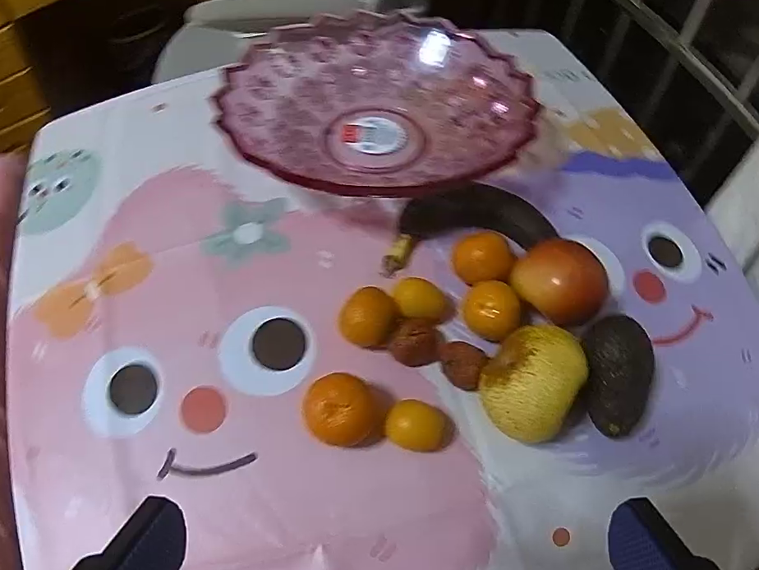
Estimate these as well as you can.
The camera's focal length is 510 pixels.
Input: From the camera's view, to catch the small orange seen at column 342, row 412 before it topples sideways into the dark avocado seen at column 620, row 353, put the support on its right or left side?
Output: right
Input: From the camera's view, a person staring at the dark avocado hears 'look at the small orange seen at column 342, row 412'. Which way do they turn, left or right?
Output: left
